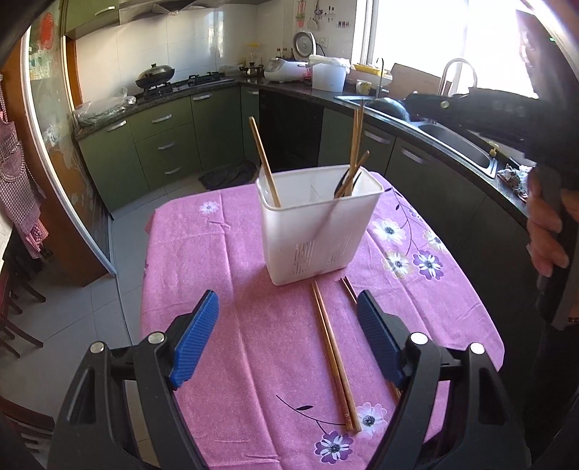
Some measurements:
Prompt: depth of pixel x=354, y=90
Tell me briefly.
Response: Estimated at 117 centimeters.

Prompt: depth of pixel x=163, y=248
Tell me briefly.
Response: Estimated at 37 centimeters.

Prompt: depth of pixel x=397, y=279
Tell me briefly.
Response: Estimated at 34 centimeters.

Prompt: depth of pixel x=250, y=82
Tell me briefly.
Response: Estimated at 128 centimeters.

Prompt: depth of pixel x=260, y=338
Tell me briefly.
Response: Estimated at 28 centimeters.

